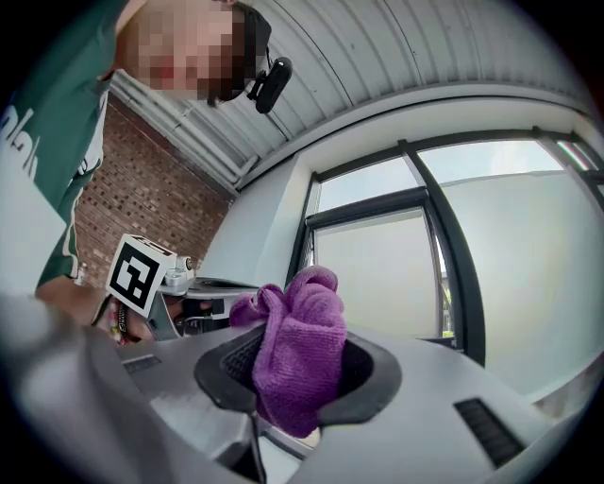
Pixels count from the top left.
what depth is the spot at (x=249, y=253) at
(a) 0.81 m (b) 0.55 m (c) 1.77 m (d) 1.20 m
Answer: (a)
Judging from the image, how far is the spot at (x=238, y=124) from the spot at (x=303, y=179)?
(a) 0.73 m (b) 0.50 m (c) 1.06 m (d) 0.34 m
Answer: (c)
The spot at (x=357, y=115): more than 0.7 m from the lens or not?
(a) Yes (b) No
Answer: (a)
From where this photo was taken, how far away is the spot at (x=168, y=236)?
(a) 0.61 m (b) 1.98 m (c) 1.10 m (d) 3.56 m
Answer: (c)
